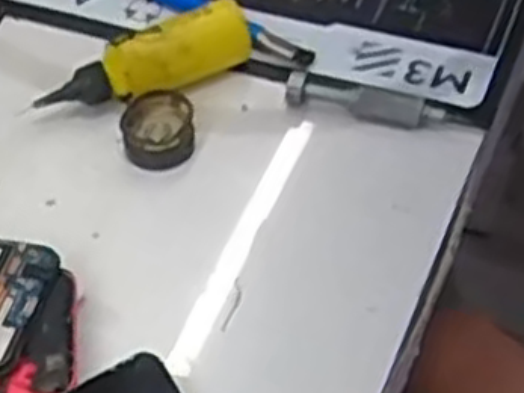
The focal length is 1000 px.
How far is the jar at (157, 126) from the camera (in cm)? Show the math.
Opposite edges: (156, 91), (156, 172)
Actual span ≈ 4.3 cm
Span in pixels = 172 − 91 = 81 px
Depth = focal length × actual span / span in pixels = 1000 × 4.3 / 81 = 53.1 cm
